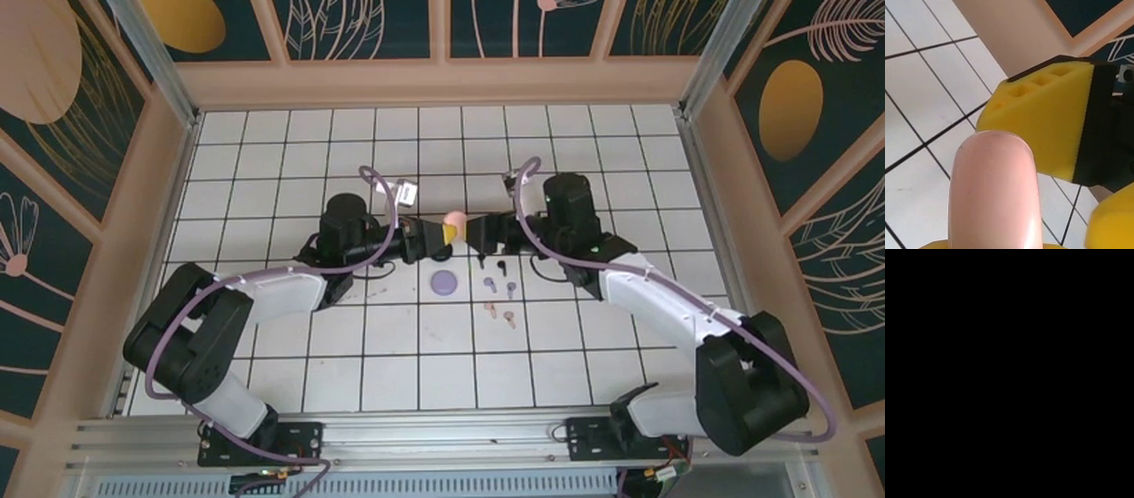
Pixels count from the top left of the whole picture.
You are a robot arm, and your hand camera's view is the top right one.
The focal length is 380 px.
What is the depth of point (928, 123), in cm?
40.1
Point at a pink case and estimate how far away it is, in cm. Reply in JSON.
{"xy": [993, 235], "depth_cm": 7.3}
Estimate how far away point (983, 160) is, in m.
0.082
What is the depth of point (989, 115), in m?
0.150
